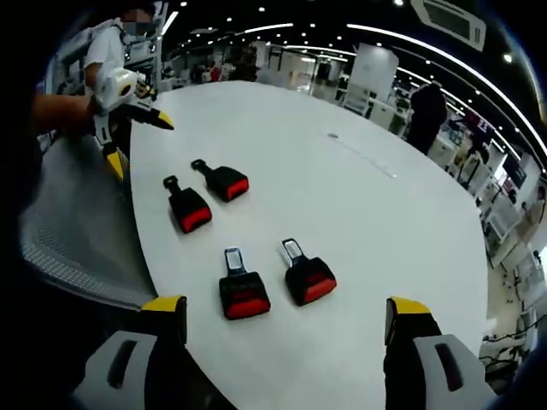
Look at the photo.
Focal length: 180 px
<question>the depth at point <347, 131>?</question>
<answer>around 646 millimetres</answer>
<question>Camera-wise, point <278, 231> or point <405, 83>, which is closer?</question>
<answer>point <278, 231></answer>
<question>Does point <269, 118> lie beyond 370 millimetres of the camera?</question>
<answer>yes</answer>
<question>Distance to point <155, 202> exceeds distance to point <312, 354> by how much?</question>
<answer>around 123 millimetres</answer>
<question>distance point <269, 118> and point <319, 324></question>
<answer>around 678 millimetres</answer>
